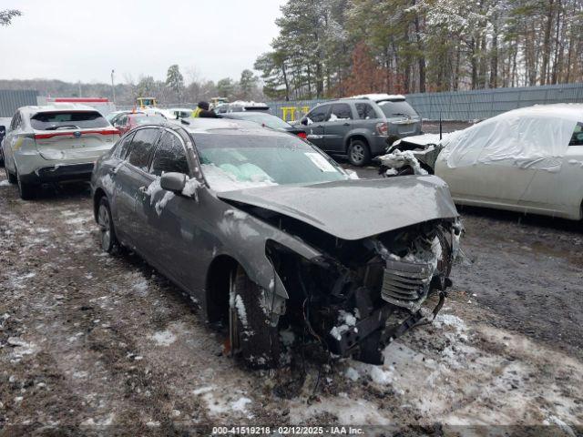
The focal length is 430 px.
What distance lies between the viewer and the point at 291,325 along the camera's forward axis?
2.96 m

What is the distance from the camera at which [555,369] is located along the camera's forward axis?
9.84ft

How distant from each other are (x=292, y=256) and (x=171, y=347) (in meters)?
1.30

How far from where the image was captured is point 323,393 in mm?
2742

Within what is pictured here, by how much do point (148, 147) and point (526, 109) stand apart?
18.1ft

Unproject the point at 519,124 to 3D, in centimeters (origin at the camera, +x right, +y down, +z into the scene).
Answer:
(337, -139, 640)

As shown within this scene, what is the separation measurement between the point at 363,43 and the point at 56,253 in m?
38.3

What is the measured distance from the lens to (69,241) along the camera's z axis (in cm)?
601

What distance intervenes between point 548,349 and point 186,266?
2.84 meters

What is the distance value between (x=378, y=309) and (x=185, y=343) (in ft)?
5.13

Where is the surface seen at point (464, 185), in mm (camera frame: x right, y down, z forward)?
(2709, -522, 6801)

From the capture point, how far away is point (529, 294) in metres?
4.18

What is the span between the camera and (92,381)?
2.93 meters

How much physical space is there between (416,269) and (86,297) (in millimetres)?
3240

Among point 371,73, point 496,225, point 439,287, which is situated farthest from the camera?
point 371,73

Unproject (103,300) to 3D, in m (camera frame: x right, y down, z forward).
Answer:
(-1.81, 0.79, 4.16)

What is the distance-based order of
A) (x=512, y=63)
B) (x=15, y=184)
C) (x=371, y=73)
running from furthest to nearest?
(x=371, y=73), (x=512, y=63), (x=15, y=184)

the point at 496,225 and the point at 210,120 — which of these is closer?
the point at 210,120

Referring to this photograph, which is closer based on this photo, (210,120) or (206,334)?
(206,334)

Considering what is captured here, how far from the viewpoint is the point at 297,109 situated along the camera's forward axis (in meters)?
31.2

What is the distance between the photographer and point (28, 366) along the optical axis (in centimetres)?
308

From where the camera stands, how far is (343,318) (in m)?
2.63

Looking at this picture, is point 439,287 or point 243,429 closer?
point 243,429
